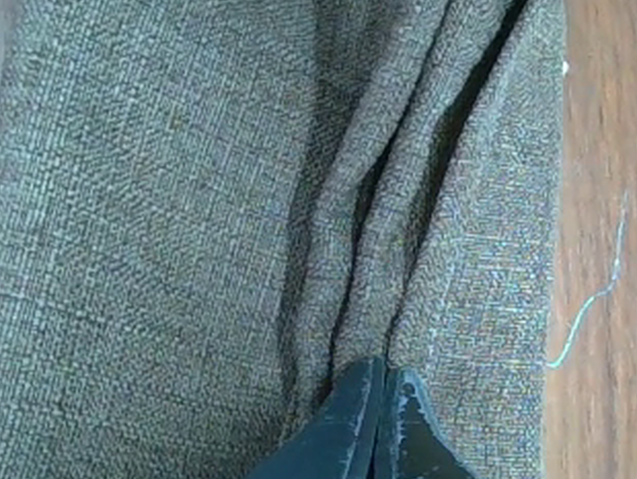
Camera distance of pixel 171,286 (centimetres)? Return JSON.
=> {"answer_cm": 13.7}
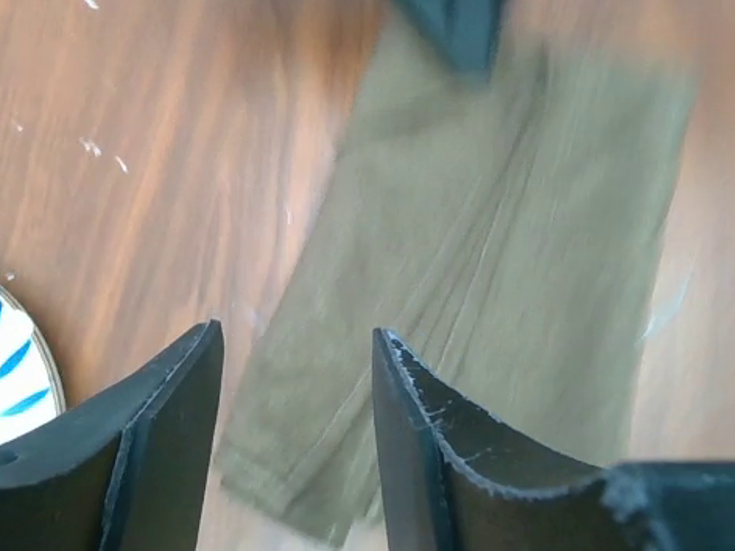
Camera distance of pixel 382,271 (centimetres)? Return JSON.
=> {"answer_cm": 29.8}
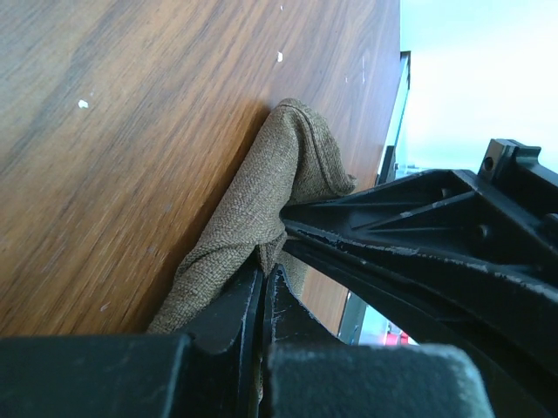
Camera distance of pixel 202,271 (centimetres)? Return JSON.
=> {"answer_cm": 10.8}
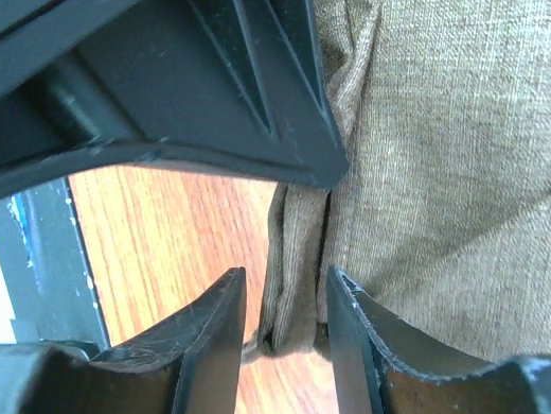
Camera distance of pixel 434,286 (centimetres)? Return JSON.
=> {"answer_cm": 13.9}
